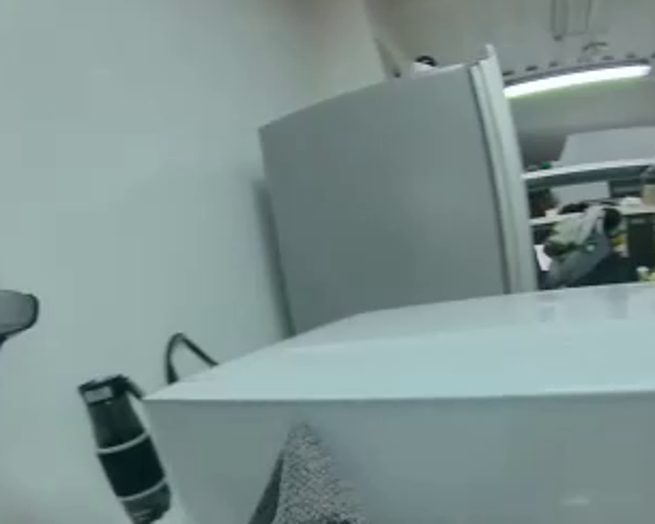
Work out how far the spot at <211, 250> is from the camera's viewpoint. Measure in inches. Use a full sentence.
The distance between the lens and the spot at <211, 250> is 33.5 inches.
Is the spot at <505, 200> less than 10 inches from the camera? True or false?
False
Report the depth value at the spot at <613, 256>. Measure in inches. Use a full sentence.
The distance from the camera to the spot at <613, 256> is 45.1 inches.
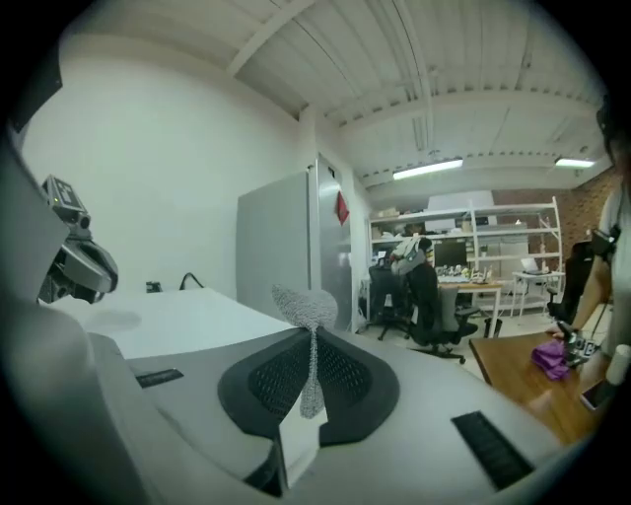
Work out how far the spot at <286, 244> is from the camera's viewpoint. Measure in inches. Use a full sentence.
The distance between the lens and the spot at <286, 244> is 26.5 inches.
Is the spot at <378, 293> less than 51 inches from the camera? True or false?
False
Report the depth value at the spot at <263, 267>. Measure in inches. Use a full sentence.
The distance from the camera to the spot at <263, 267> is 29.5 inches.
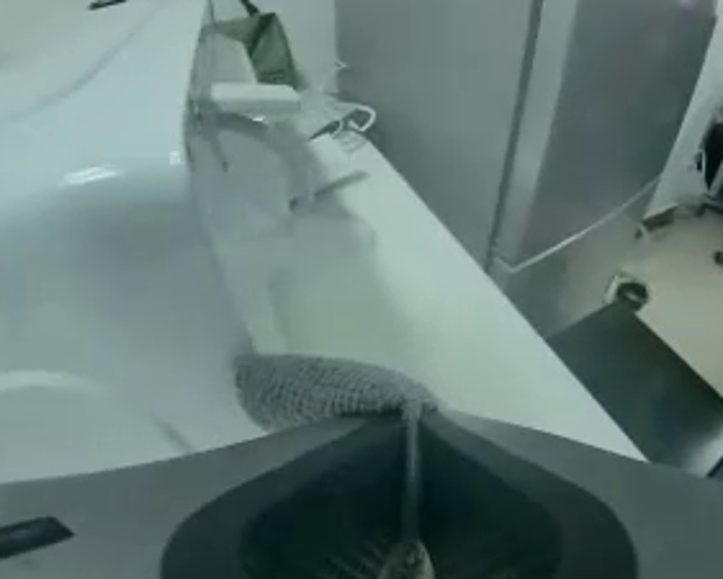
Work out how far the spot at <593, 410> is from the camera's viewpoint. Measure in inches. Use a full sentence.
The distance between the lens and the spot at <593, 410> is 11.1 inches.
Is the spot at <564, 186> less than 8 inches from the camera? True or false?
False
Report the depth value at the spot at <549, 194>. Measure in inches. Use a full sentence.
The distance from the camera to the spot at <549, 194> is 18.9 inches.
